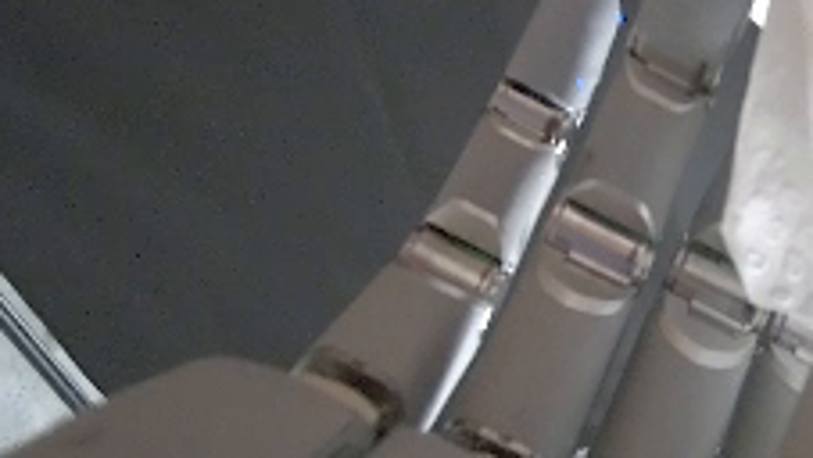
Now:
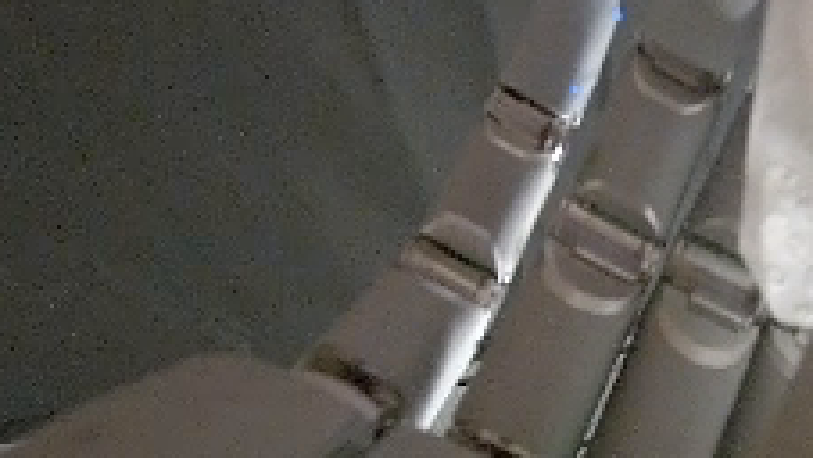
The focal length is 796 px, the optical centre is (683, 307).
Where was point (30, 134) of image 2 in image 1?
[361, 183]
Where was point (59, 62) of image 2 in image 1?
[399, 123]
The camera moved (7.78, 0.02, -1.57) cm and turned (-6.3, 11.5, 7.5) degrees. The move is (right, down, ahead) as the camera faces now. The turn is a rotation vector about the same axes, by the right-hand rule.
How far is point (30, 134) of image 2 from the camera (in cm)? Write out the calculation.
Same point in image 1: (361, 183)
Lens distortion: small, but non-square pixels can throw off triangulation
Depth ≈ 56.2 cm
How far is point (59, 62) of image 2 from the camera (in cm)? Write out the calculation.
Same point in image 1: (399, 123)
Lens distortion: small, but non-square pixels can throw off triangulation
Depth ≈ 53.2 cm
